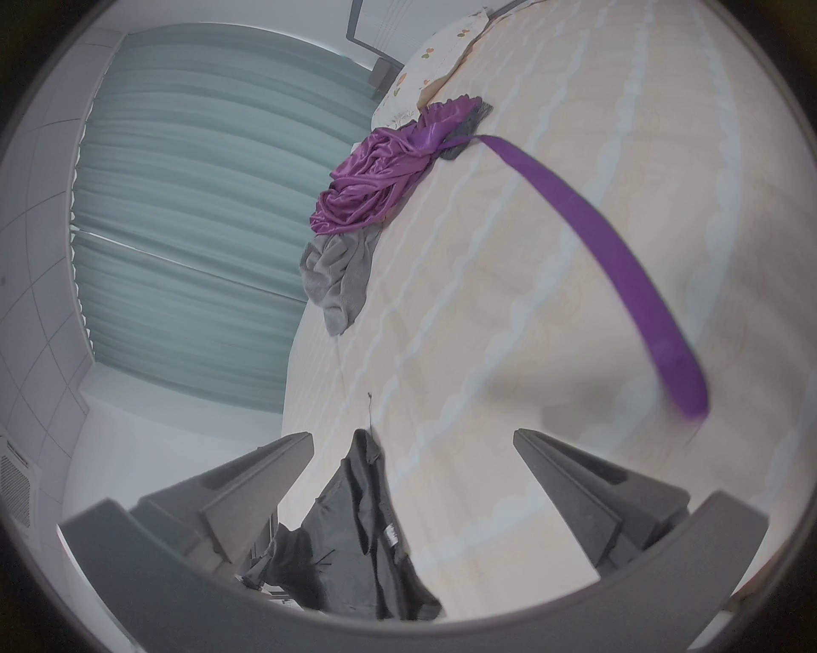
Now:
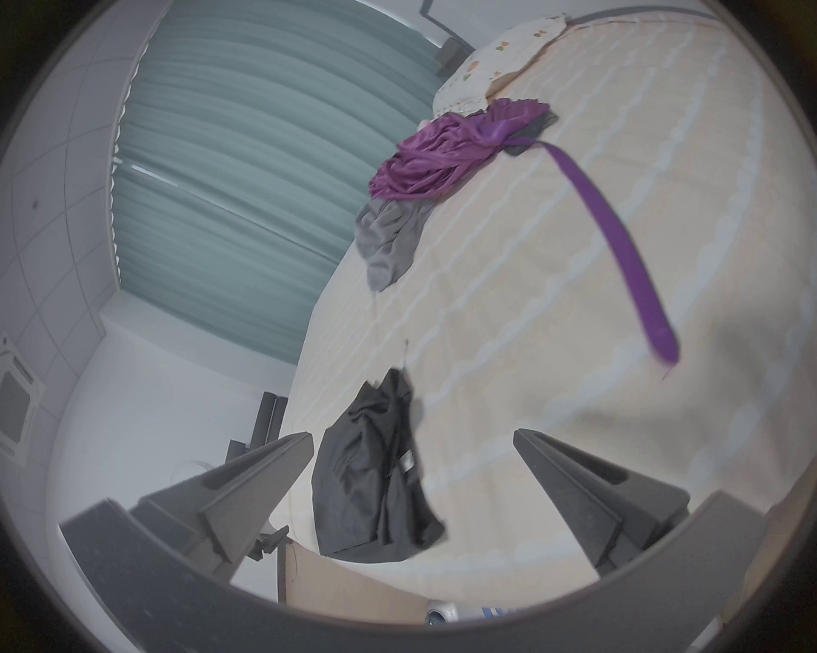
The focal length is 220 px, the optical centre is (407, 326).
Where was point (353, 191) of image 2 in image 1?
[309, 229]
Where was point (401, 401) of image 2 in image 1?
[373, 468]
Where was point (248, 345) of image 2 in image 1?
[233, 400]
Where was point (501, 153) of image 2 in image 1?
[438, 160]
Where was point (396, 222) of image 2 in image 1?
[342, 257]
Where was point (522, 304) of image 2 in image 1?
[485, 341]
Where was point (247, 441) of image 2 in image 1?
hidden
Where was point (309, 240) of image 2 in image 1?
[275, 285]
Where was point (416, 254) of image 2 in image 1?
[368, 289]
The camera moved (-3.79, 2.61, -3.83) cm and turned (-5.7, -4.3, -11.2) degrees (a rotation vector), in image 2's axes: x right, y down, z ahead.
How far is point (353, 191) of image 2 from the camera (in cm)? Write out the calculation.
Match in image 1: (309, 229)
Lens distortion: too large to triangulate
Depth by eye ≈ 138.3 cm
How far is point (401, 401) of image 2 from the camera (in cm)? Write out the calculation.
Match in image 1: (373, 468)
Lens distortion: too large to triangulate
Depth by eye ≈ 25.5 cm
